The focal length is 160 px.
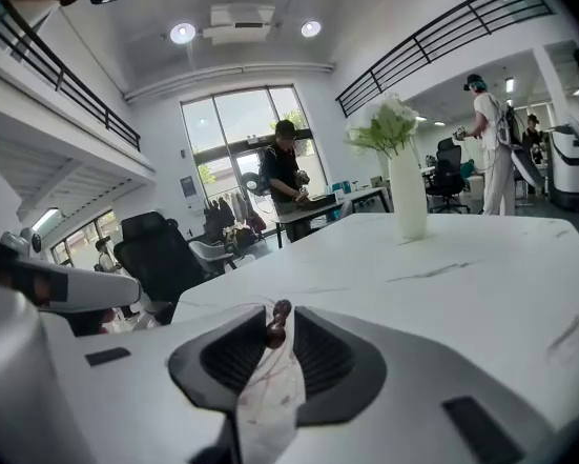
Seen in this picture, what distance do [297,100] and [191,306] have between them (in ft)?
18.210

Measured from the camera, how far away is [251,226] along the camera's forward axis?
12.550 feet

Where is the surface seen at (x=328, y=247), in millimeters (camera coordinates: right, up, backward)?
(107, -43, -431)

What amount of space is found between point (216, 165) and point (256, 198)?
1328 millimetres

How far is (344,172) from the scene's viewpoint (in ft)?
14.445

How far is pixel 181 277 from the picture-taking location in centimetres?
95.7

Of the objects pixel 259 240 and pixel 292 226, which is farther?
pixel 259 240

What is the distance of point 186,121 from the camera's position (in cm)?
313.7

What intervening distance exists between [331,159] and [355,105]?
177.7cm

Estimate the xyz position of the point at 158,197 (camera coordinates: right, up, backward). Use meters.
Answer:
(-3.023, 0.814, -2.954)

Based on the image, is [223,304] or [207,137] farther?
[207,137]

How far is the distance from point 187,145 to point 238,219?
7.167 feet

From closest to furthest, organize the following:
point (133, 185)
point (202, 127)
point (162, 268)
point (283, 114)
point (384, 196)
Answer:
point (162, 268) < point (384, 196) < point (133, 185) < point (202, 127) < point (283, 114)

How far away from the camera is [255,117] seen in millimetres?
3770

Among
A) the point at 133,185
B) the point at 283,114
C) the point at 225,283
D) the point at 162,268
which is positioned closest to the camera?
the point at 225,283

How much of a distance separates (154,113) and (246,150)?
8.665ft

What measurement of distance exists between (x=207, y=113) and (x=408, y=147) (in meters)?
4.886

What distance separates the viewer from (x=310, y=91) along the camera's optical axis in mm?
3811

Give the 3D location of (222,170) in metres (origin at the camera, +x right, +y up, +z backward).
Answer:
(-1.672, 1.540, -3.635)

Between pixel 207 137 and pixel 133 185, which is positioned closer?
pixel 133 185

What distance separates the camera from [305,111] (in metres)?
3.958

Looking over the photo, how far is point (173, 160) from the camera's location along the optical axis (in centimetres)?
299.2

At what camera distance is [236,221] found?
12.281 ft
